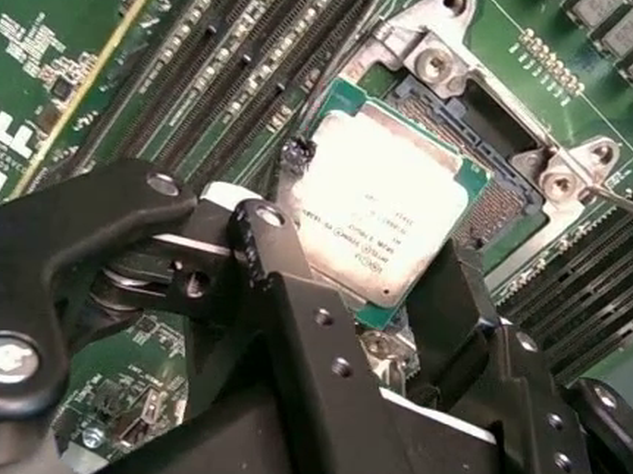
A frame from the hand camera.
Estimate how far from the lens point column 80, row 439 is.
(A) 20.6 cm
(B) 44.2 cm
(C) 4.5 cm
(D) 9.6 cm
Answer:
A
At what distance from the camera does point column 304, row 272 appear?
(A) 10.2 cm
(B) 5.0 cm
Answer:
A
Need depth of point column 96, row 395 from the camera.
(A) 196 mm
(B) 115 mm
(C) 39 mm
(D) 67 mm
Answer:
A
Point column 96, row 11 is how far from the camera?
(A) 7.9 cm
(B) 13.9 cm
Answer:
B
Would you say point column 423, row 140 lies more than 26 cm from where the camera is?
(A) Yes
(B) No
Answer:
B
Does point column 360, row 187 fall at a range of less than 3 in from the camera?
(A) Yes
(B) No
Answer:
B
